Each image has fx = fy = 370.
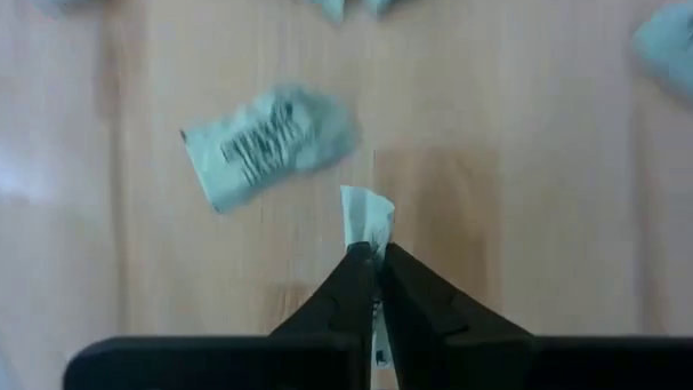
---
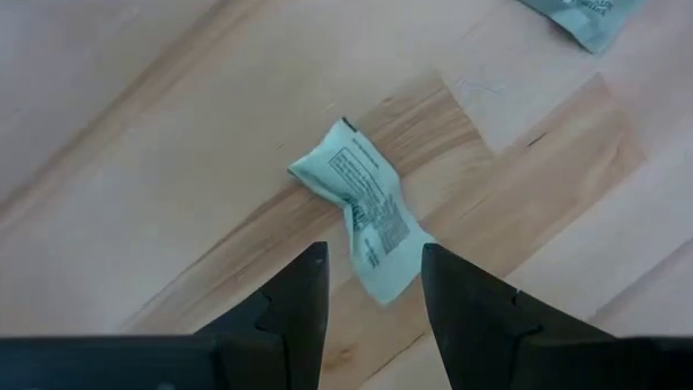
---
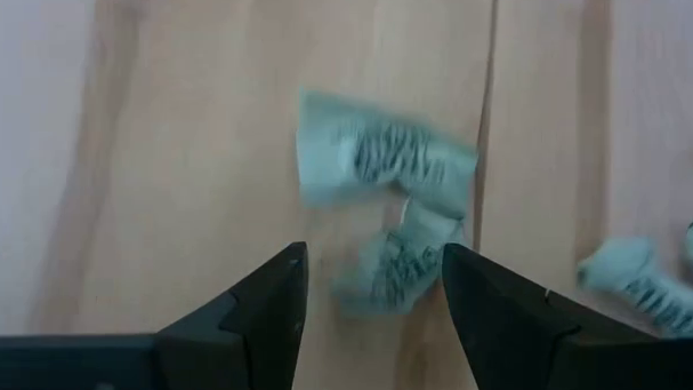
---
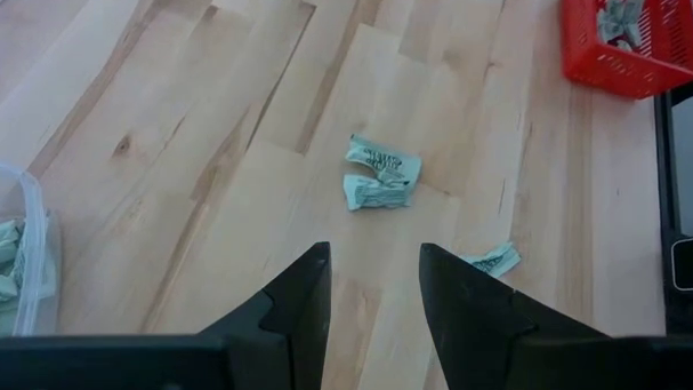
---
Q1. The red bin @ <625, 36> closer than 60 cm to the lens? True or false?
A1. true

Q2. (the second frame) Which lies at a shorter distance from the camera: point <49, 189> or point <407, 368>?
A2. Point <49, 189>, I think.

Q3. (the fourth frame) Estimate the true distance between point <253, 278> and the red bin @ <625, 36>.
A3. I'd say 45.1 cm.

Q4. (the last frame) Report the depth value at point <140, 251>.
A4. 24.5 cm from the camera.

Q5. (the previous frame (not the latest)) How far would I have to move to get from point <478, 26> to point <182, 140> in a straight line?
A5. About 11.1 cm apart.

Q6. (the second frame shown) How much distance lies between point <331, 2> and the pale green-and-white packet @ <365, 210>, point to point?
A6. That's roughly 6.7 cm.

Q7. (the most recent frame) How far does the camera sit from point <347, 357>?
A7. Its depth is about 24.6 cm.

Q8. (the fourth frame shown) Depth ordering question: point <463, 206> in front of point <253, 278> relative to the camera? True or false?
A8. false

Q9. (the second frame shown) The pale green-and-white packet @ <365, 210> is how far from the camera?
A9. 12.7 cm or so.

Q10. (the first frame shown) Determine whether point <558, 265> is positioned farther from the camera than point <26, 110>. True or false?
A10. false

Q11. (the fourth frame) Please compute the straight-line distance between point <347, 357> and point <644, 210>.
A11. The distance is about 30.1 cm.

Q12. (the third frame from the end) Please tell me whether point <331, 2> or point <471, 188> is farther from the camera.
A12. Probably point <471, 188>.

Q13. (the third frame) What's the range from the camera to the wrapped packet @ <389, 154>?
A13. 11.2 cm.

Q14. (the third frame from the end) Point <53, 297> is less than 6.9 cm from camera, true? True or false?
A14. false

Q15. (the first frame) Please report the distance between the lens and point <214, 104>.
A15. About 13.9 cm.

